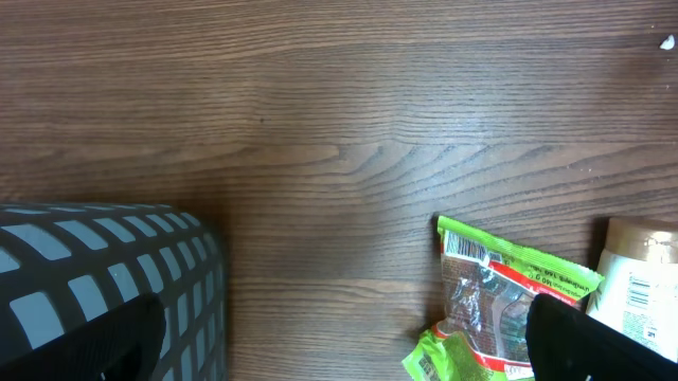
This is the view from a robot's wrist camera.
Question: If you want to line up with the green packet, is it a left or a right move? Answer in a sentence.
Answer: In the photo, the green packet is found to the right of the gripper.

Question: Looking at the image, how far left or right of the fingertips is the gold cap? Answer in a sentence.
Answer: Lining my fingers up with the gold cap takes a sideways move of 23.2 centimeters right.

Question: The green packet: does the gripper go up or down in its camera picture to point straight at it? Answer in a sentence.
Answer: In the gripper's camera frame, the direction toward the green packet is down.

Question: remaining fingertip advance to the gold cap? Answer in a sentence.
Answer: Only counting the approach direction, the gold cap is forward of the fingertip plane by 14.9 centimeters.

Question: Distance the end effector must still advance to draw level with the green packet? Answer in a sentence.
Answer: Projected onto the approach axis, the distance from the fingertips to the green packet comes to 11.5 centimeters.

